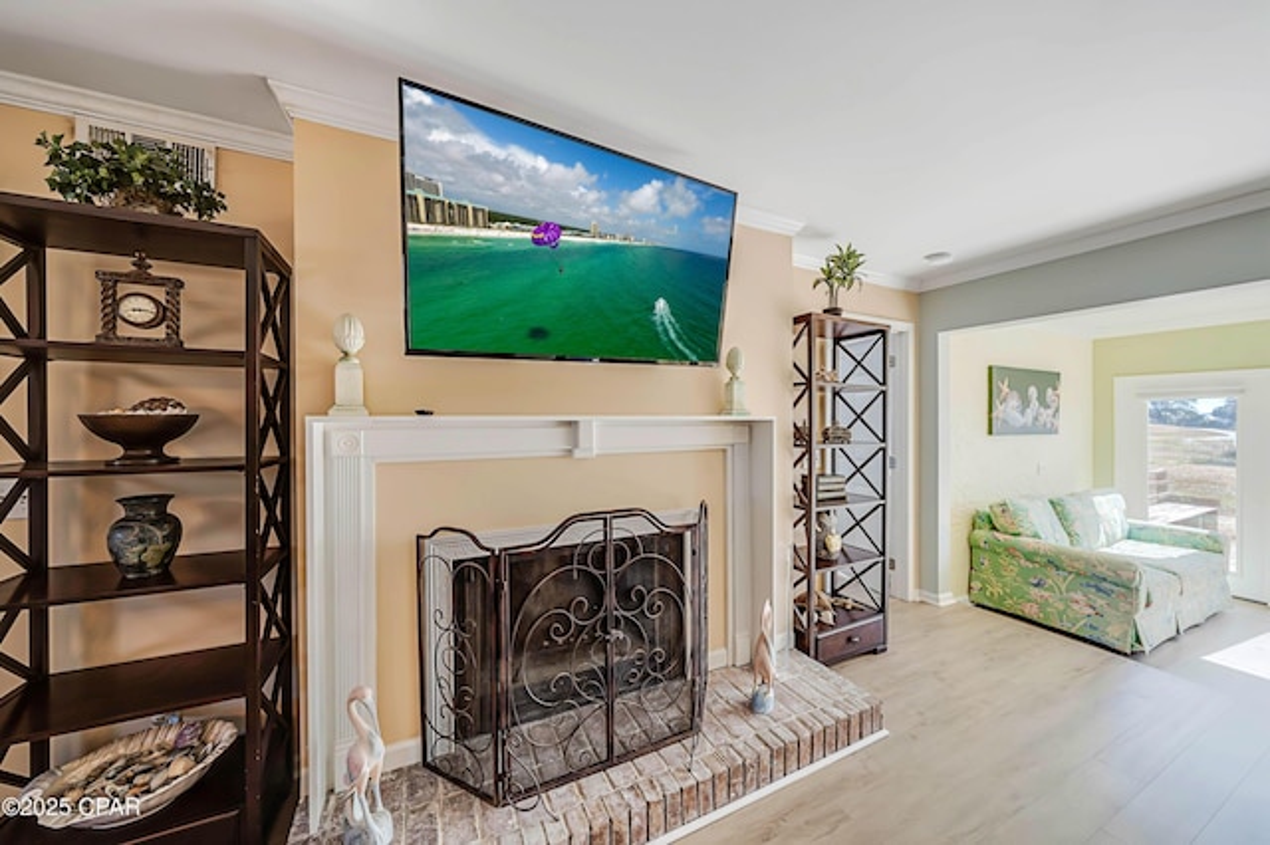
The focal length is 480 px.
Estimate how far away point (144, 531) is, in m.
1.44
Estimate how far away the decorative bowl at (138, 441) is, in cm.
140.7
